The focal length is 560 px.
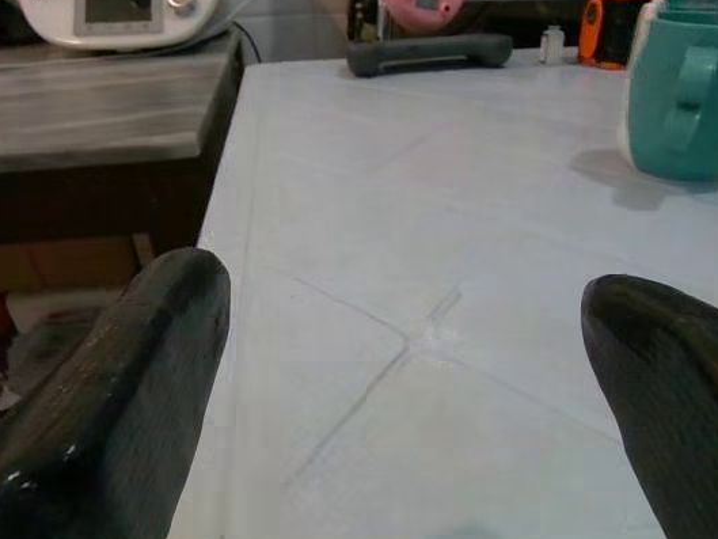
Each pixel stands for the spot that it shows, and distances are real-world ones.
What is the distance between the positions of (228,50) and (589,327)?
788 mm

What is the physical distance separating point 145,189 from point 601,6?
52.7 cm

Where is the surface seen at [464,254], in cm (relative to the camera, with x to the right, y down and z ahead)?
(5.1, -0.7, 26.6)

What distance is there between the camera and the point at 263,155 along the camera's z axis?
40.2cm

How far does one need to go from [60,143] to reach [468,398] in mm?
402

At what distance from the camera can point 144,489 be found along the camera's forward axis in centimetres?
6.7

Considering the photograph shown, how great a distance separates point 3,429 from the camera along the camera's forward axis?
0.196ft

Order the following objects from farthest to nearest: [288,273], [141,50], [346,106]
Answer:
[141,50], [346,106], [288,273]

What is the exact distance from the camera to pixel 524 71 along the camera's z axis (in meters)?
0.622

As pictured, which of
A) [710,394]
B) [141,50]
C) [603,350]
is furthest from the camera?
[141,50]

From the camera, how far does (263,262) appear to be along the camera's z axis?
0.871 feet

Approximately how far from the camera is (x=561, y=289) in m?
0.237

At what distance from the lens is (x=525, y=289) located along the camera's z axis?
23.8cm

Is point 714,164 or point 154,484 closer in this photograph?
point 154,484

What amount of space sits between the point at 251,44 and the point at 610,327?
1.054 m

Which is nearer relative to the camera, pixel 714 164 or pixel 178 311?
pixel 178 311

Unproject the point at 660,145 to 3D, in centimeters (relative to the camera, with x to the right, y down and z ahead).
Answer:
(17.6, -7.2, 31.3)

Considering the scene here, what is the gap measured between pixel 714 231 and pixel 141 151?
0.401 metres

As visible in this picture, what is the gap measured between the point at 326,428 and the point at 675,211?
0.240m

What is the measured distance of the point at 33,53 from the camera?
2.680 feet

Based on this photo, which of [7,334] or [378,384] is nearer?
[378,384]

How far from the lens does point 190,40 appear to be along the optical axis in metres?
0.760

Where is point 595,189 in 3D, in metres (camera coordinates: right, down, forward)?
(0.143, -0.049, 0.327)
